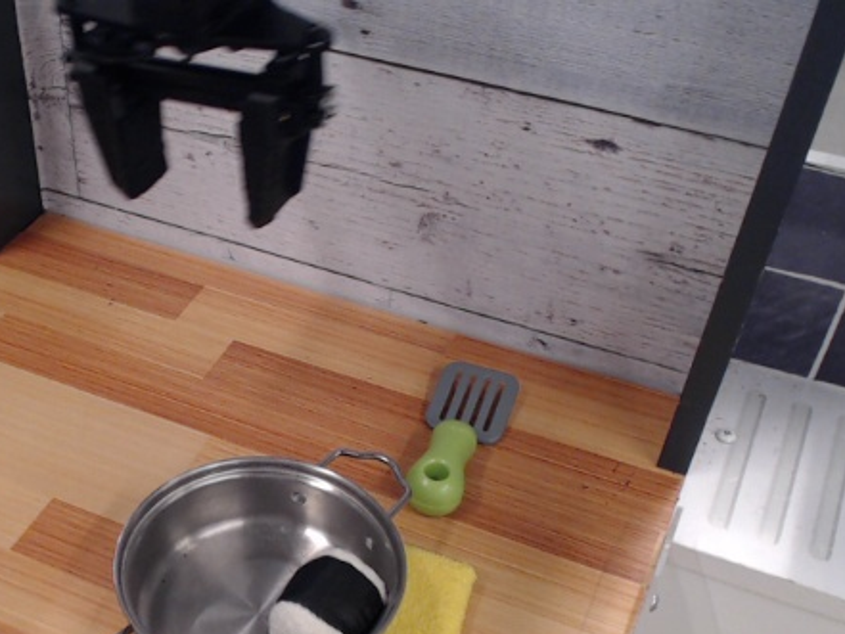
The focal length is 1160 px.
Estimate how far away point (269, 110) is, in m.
0.367
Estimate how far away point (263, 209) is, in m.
0.398
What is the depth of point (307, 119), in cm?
37.4
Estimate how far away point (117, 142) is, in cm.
40.9
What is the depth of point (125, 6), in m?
0.387
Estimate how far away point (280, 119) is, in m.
0.370
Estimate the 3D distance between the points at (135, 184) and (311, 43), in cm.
9.6
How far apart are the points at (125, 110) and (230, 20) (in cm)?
5.4
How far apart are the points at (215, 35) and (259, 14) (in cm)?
1.8
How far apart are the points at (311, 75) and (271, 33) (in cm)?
1.8
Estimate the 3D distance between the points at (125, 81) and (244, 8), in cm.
5.0
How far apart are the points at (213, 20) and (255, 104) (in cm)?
2.9
